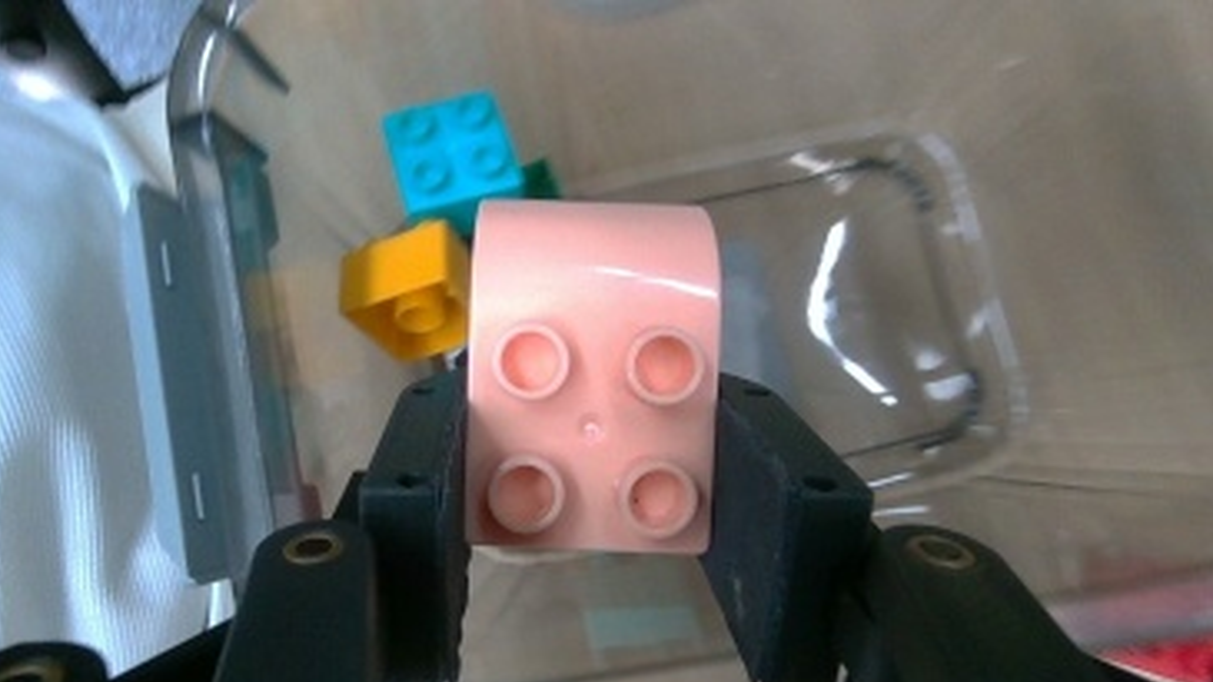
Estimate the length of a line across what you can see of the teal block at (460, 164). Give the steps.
Real span ≈ 3.3 cm
Edge pixels: (396, 184), (514, 149)
Span in the image = √((514 − 396)² + (184 − 149)²) = 123 px
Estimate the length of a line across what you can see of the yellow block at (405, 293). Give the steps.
Real span ≈ 3.7 cm
Edge pixels: (405, 231), (405, 360)
Span in the image = 360 − 231 = 129 px
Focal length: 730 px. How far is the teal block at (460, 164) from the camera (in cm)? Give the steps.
Distance = focal length × real span ÷ span in the image = 730 × 3.3 ÷ 123 = 19.6 cm
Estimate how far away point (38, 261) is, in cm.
27.0
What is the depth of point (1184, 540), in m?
0.233
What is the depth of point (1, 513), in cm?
23.4
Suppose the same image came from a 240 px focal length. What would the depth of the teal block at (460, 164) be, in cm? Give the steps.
Distance = focal length × real span ÷ span in the image = 240 × 3.3 ÷ 123 = 6.4 cm
